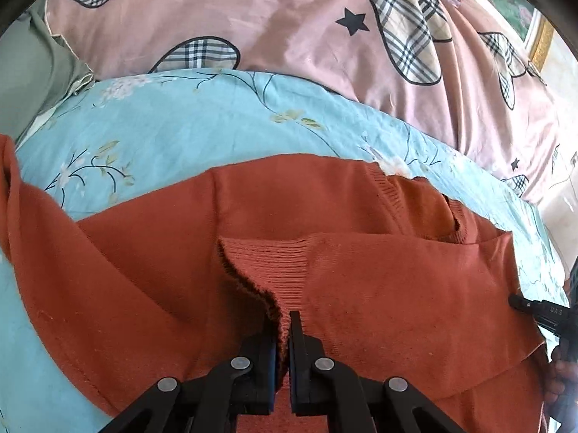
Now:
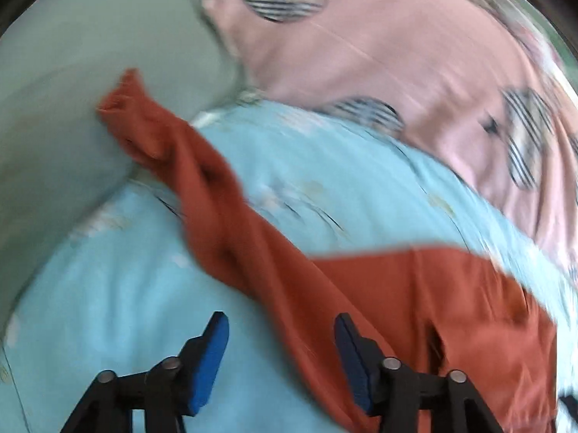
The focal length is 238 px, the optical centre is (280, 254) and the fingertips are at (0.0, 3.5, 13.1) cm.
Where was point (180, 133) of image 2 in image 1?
out of view
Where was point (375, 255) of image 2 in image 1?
[156, 192]
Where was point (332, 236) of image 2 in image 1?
[113, 188]
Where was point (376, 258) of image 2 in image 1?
[155, 195]
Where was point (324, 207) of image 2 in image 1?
[113, 161]
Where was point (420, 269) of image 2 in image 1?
[224, 191]
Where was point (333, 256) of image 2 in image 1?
[106, 208]
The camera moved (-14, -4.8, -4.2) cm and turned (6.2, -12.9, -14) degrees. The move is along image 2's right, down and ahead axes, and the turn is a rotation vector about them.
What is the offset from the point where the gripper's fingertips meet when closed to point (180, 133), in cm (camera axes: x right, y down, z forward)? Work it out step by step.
Same point in image 1: out of view, so can't triangulate
Depth by eye ≈ 19.2 cm
Right of the camera ≈ -9.6 cm
Down from the camera ≈ -11.6 cm
Offset = (right, down, depth) - fingertips = (-9.6, -11.6, 19.2) - (0.0, 3.5, 13.1) = (-9.6, -15.1, 6.1) cm
Between the fingers? no
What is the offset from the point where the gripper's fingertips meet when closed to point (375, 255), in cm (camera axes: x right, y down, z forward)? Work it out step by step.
Same point in image 1: (156, 192)
Lens distortion: too large to triangulate
Depth by eye ≈ 22.3 cm
Right of the camera ≈ 9.5 cm
Down from the camera ≈ 0.2 cm
Offset = (right, down, depth) - fingertips = (9.5, 0.2, 22.3) - (0.0, 3.5, 13.1) = (9.5, -3.3, 9.2) cm
Between the fingers? no
